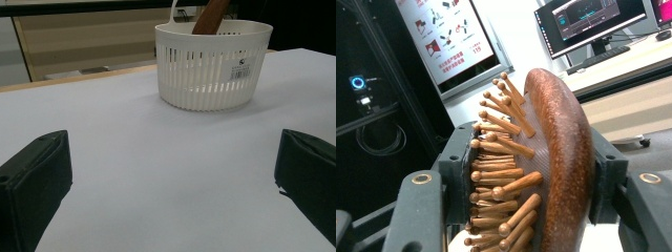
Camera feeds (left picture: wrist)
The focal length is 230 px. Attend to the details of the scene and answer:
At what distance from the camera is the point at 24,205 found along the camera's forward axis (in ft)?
0.193

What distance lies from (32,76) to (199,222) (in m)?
1.417

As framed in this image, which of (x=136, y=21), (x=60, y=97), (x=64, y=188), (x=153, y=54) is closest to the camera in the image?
(x=64, y=188)

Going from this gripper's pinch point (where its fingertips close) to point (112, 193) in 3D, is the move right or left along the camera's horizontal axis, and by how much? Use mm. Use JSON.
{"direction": "left", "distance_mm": 47}

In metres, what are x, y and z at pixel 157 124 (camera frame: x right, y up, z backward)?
(-0.015, 0.002, -0.290)

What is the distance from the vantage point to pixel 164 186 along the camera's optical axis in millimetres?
200

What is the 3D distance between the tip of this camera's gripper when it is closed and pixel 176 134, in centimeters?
15.8

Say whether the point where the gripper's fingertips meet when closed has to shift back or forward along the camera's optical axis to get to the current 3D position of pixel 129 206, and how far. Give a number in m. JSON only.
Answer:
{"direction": "forward", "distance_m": 0.066}

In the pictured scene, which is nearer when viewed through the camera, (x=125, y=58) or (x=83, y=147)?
(x=83, y=147)

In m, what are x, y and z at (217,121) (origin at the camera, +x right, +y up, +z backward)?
(0.062, 0.006, -0.301)

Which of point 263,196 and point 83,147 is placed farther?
point 83,147

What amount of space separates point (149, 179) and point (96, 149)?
74 mm

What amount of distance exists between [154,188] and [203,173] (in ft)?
0.160

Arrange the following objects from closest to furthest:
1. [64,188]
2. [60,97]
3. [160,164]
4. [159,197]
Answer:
[64,188]
[159,197]
[160,164]
[60,97]

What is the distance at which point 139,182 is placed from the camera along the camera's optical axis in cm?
20.3

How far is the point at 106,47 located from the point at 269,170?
1.391 metres

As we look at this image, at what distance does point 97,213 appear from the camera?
17.3 cm

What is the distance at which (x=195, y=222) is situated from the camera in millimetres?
171

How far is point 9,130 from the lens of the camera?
0.268 metres

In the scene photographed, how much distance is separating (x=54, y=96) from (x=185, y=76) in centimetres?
21.7

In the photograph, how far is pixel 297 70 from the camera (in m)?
0.477

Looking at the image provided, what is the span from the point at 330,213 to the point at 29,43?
4.808 feet

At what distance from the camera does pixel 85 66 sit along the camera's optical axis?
1.410 meters

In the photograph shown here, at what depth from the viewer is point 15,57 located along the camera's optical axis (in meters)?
1.178

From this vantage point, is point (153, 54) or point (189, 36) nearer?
point (189, 36)

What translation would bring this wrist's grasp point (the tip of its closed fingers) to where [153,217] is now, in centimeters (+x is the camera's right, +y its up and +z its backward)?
(-1.1, -6.2, -5.8)

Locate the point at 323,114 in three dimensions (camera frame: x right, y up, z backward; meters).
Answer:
(0.208, 0.016, -0.323)
